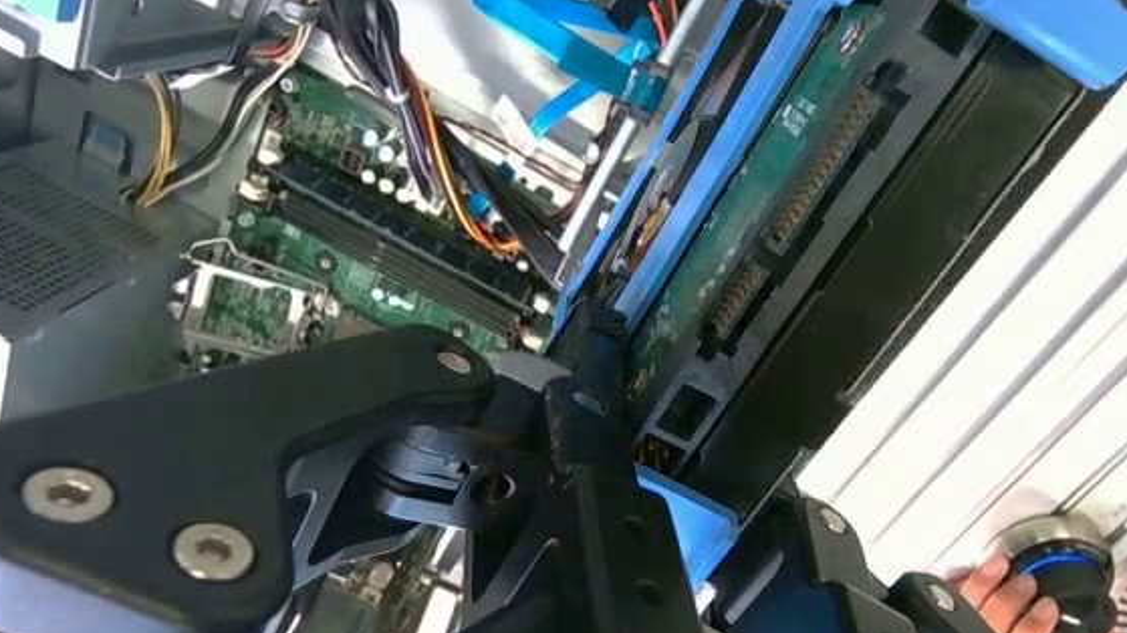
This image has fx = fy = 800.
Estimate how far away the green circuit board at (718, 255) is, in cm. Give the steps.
True size ≈ 6.8 cm
Endpoints: (631, 394), (874, 8)
Size in pixels = √((874 − 631)² + (394 − 8)²) = 456 px
Distance = focal length × true size ÷ size in pixels = 800 × 6.8 ÷ 456 = 11.9 cm
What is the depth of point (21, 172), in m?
0.360
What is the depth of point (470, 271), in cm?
38.5
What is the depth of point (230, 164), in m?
0.393
